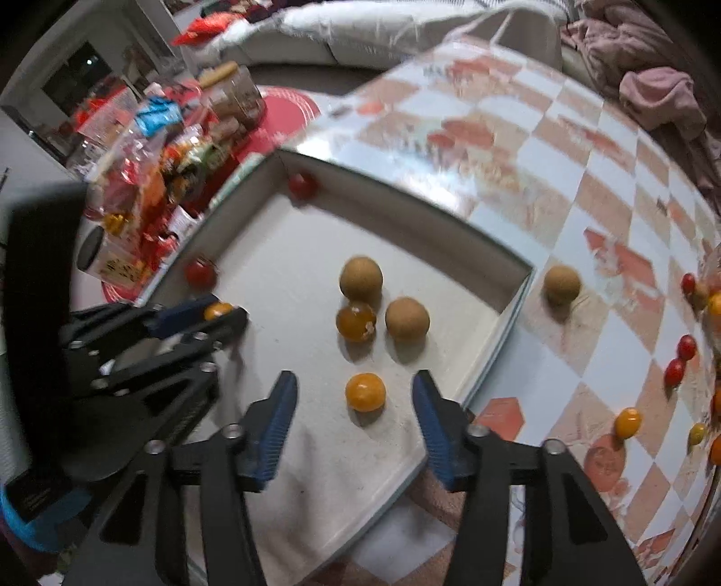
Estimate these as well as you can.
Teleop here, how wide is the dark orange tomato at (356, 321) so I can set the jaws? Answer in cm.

2 cm

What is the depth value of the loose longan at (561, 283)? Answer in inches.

5 in

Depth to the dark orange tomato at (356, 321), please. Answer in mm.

150 mm

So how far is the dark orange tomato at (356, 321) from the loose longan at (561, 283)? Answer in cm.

13 cm

